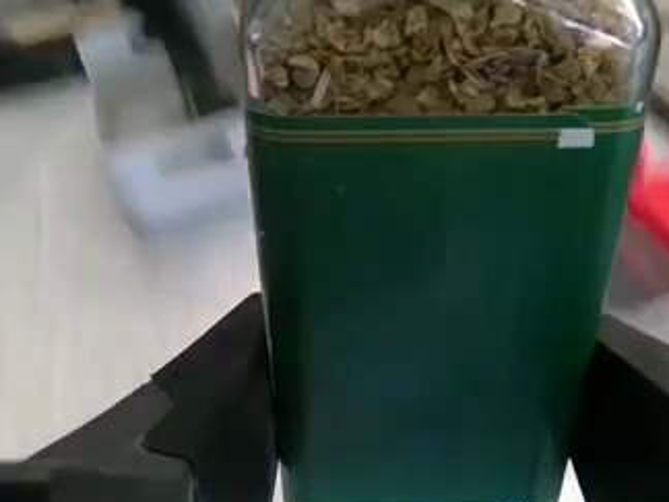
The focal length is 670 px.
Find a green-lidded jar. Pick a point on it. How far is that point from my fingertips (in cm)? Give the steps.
Where the fingertips would meet: at (420, 325), depth ~ 10.9 cm
Green-lidded jar: at (451, 23), depth ~ 6.8 cm
Ahead = object depth - fingertip depth = 6.8 - 10.9 = -4.1 cm
Right of the fingertips ~ -0.1 cm
Down from the fingertips ~ -3.8 cm
Straight-line distance = sqrt(ahead**2 + right**2 + down**2) = sqrt((-4.1)**2 + (-0.1)**2 + (-3.8)**2) = 5.6 cm
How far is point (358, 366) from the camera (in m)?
0.087
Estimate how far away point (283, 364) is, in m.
0.087
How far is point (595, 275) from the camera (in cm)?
8.1
